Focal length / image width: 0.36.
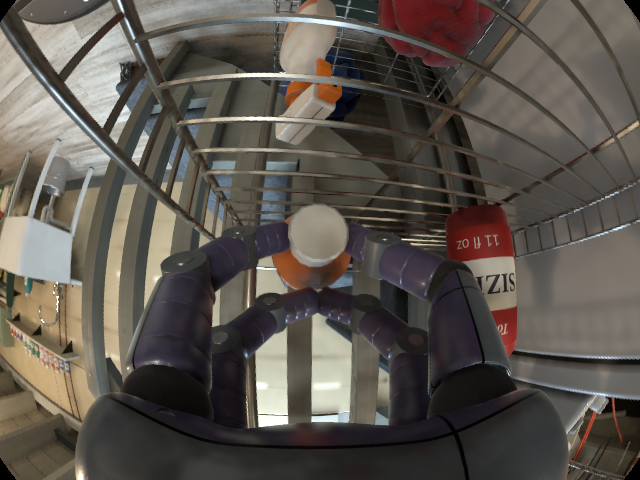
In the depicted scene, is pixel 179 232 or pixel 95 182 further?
pixel 95 182

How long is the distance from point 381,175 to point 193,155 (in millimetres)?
444

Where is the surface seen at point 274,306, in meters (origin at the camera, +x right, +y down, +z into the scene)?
(-0.027, 0.039, 0.131)

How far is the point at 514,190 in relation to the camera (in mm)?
122

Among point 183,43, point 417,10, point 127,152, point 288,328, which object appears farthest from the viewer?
point 183,43

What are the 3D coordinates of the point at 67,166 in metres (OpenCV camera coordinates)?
(-1.869, -0.544, 0.926)

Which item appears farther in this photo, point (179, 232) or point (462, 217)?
point (179, 232)

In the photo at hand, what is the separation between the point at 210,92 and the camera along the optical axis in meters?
0.49

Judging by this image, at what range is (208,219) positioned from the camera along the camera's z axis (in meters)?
1.28

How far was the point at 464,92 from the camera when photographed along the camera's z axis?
62 millimetres

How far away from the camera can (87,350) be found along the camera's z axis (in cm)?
26.6

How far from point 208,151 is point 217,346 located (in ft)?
0.31

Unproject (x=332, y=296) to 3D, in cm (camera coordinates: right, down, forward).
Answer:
(0.8, 3.6, 14.4)

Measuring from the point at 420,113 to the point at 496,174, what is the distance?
9.59 inches

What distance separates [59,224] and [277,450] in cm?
215.7

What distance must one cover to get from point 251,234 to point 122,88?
0.94 meters

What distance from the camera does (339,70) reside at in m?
0.54

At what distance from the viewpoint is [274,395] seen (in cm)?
109.9

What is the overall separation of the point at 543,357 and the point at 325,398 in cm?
124.1

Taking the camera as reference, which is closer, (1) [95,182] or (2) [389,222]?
(2) [389,222]

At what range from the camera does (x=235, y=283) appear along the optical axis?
350mm

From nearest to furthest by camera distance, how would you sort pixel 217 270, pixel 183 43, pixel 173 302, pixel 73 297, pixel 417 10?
pixel 173 302
pixel 217 270
pixel 417 10
pixel 183 43
pixel 73 297

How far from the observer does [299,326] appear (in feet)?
1.14
